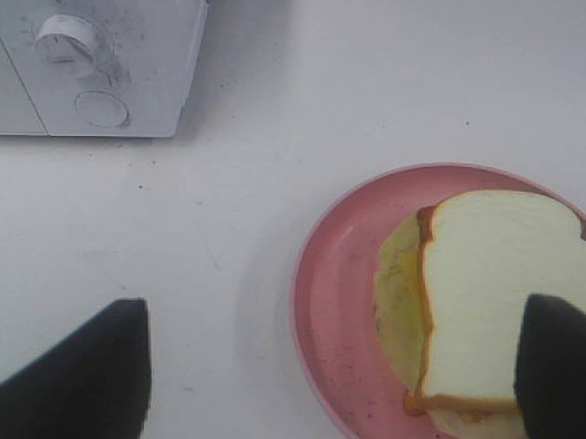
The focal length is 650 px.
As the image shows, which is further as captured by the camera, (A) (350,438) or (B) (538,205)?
(B) (538,205)

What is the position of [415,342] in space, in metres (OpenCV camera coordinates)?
(0.069, 0.069, 0.364)

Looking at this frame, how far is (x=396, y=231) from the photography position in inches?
16.33

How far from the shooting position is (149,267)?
439mm

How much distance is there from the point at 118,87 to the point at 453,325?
267 mm

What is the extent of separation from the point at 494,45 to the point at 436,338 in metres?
0.32

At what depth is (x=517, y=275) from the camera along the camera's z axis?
14.24 inches

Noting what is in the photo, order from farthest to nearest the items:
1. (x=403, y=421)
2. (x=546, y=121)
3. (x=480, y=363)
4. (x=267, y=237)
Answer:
1. (x=546, y=121)
2. (x=267, y=237)
3. (x=403, y=421)
4. (x=480, y=363)

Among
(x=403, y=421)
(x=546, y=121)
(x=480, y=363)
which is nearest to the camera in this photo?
(x=480, y=363)

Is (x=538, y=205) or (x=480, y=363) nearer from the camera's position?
(x=480, y=363)

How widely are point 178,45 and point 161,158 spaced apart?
0.278 feet

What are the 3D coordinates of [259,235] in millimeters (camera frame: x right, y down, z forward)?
(-22, 10, 447)

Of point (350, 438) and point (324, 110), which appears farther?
point (324, 110)

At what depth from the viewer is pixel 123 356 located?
0.353 feet

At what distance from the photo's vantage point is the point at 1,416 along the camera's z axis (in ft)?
0.27

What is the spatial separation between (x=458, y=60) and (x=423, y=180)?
0.16 meters

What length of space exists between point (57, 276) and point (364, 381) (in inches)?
8.30

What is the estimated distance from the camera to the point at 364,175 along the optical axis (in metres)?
0.47

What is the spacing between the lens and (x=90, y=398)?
0.10 metres

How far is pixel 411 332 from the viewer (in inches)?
14.52

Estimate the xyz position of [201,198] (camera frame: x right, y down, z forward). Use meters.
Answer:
(-0.065, -0.015, 0.468)

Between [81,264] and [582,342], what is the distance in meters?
0.39

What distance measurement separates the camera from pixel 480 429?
342 mm
